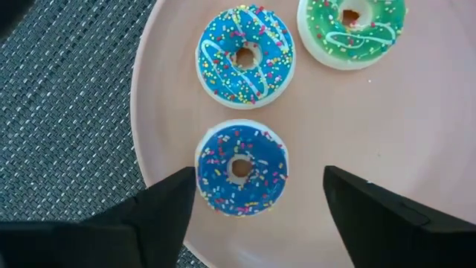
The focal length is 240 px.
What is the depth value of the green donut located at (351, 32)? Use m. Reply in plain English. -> The green donut located at (351, 32) sits 0.111 m from the camera.
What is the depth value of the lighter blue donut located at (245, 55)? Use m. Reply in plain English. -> The lighter blue donut located at (245, 55) sits 0.119 m from the camera.
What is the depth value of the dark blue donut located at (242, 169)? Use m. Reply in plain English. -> The dark blue donut located at (242, 169) sits 0.118 m from the camera.
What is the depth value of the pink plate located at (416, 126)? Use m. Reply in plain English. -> The pink plate sits 0.131 m from the camera.
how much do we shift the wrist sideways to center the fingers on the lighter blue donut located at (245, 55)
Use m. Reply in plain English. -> Laterally, the lighter blue donut located at (245, 55) lies away from the gripper tips by 0.008 m left.
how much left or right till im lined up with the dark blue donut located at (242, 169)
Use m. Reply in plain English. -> The left-right offset of the dark blue donut located at (242, 169) with respect to the end effector is 0.009 m left.
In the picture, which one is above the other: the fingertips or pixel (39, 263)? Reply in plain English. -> The fingertips appear above pixel (39, 263) in the picture.
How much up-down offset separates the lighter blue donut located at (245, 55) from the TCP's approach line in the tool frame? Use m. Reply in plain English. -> In the eye-in-hand camera, the up/down gap between the gripper's aim and the lighter blue donut located at (245, 55) is 0.052 m up.
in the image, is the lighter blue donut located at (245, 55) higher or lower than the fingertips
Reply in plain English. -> The lighter blue donut located at (245, 55) is higher in the image.
